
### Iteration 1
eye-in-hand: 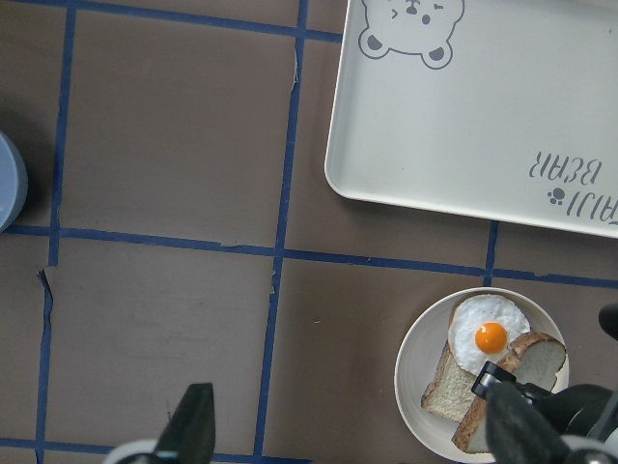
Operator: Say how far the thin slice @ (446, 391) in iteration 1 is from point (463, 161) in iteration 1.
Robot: Close to 0.257 m.

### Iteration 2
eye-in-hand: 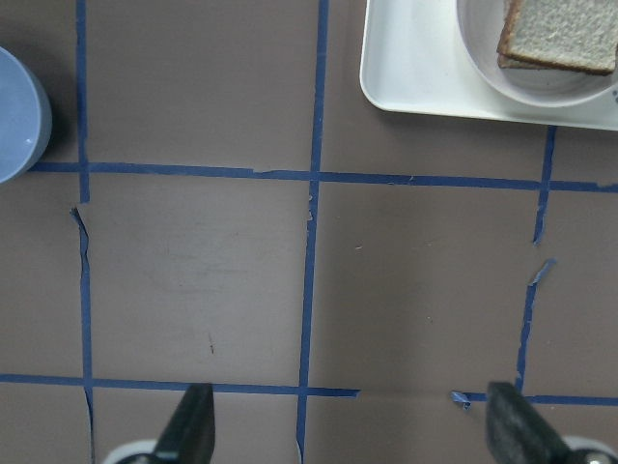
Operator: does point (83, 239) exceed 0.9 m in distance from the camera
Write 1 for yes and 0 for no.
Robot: 0
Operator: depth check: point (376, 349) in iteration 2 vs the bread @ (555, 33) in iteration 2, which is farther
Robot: Farther: point (376, 349) in iteration 2
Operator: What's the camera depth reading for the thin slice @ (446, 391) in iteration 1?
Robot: It's about 0.499 m away.
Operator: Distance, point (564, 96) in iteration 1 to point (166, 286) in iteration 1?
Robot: Somewhere around 0.492 m.
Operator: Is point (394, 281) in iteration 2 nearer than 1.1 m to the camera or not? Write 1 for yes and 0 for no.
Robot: 1
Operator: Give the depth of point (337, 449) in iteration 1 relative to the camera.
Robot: That's 0.515 m.
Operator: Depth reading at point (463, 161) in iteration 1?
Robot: It's 0.500 m away.
